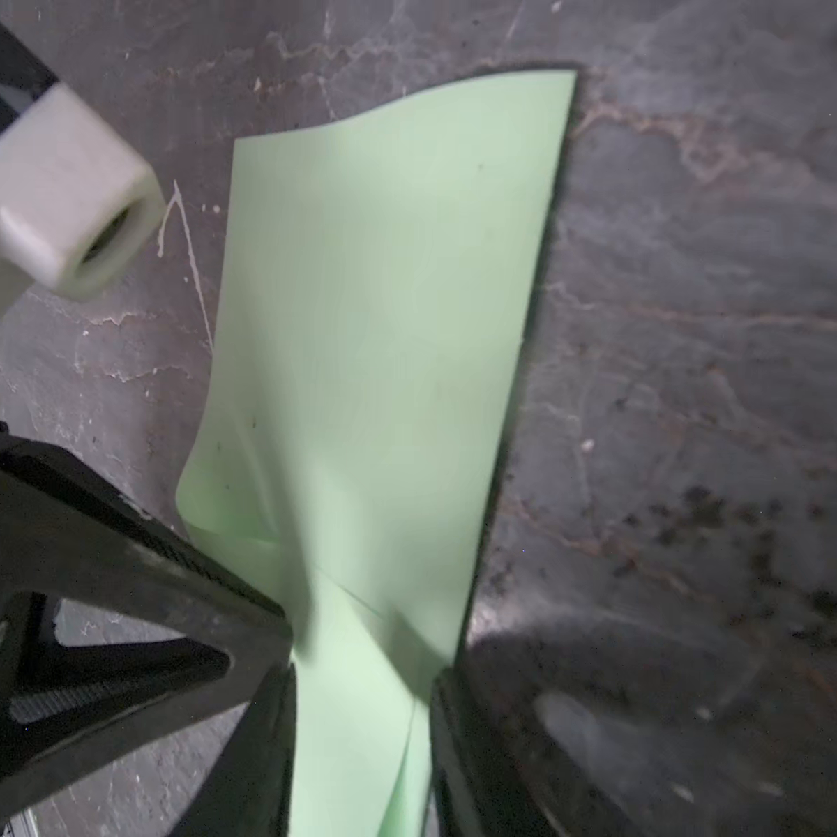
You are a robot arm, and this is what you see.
Seen from the camera, the green sheet @ (389, 207) lies at a depth of 106 mm.
In the wrist camera view, aligning the jaws with the green sheet @ (389, 207) takes a move of 7 mm to the right and 80 mm up.
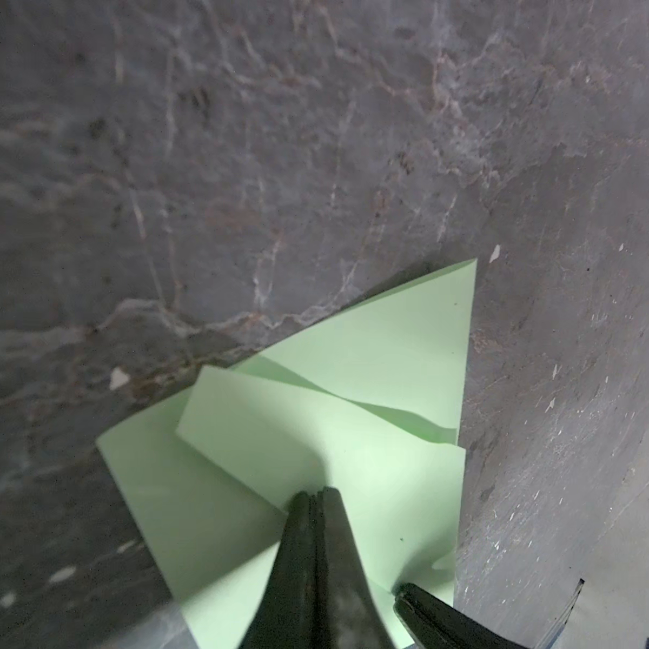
Seen from the camera, the pale green paper plane @ (377, 363) lies at a depth of 96 mm.
In the wrist camera view, aligning the jaws with the pale green paper plane @ (377, 363) takes a move of 17 mm to the right and 32 mm up.
